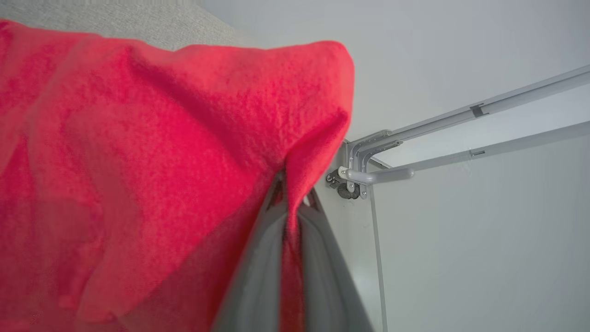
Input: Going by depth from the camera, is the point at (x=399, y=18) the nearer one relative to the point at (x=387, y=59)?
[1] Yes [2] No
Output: 1
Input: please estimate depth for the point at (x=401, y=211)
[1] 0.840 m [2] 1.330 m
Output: 1
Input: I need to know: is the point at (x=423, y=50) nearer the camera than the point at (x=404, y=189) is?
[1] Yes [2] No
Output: 1
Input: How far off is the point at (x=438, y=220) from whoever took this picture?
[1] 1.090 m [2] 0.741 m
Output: 2
